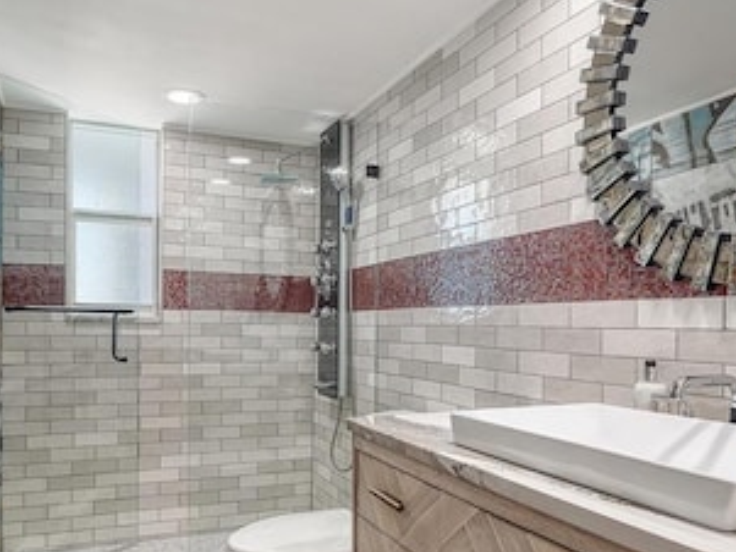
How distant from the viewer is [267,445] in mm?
3309

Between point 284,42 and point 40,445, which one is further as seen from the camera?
point 40,445

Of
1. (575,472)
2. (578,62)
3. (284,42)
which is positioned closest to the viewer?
(575,472)

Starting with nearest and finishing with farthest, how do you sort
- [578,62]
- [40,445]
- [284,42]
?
[578,62] < [284,42] < [40,445]

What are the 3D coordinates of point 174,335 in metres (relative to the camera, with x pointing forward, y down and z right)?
(3.28, 0.34, -1.09)

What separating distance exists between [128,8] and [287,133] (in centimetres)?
130

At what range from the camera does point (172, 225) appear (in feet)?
10.9

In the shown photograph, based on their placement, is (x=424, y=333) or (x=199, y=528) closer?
(x=424, y=333)

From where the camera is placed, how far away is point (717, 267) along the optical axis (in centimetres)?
138

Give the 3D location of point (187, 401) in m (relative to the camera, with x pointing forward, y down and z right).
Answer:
(3.26, 0.71, -1.02)

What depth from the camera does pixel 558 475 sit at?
3.43ft

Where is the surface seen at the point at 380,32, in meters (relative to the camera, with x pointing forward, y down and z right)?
(2.35, -0.92, 0.04)

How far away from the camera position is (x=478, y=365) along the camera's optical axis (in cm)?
214

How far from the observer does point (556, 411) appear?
1.47 meters

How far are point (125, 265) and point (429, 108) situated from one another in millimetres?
1904

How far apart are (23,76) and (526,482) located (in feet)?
9.23

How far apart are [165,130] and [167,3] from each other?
127cm

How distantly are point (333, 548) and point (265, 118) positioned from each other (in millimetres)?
2189

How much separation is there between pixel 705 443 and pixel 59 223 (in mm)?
3099

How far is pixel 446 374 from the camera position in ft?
7.63

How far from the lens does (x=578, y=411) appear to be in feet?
4.86

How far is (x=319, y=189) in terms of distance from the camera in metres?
3.40

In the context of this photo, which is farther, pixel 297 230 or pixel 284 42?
pixel 297 230
